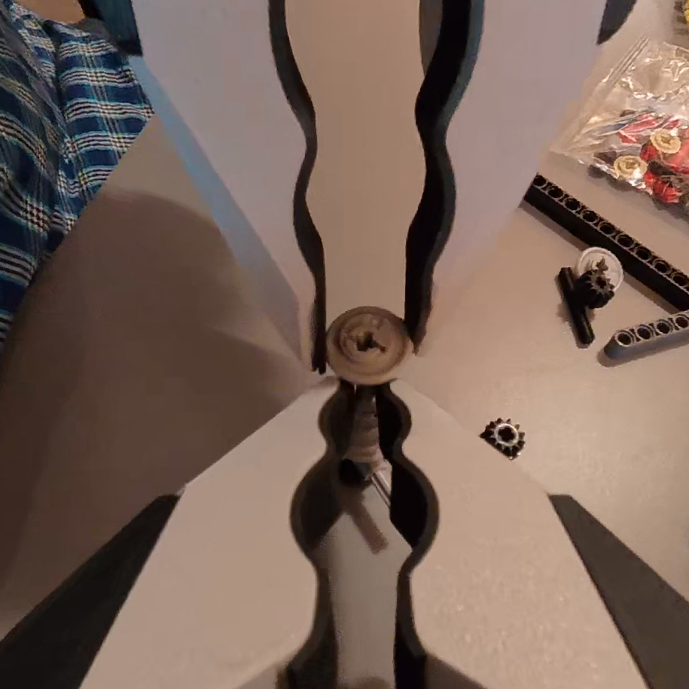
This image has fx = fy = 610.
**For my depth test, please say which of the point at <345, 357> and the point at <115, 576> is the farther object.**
point at <345, 357>

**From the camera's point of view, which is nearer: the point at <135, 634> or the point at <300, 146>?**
point at <135, 634>

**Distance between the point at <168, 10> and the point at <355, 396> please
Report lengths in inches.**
2.7

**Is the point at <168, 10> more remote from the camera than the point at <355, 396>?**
No

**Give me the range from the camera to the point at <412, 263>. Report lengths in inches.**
4.8

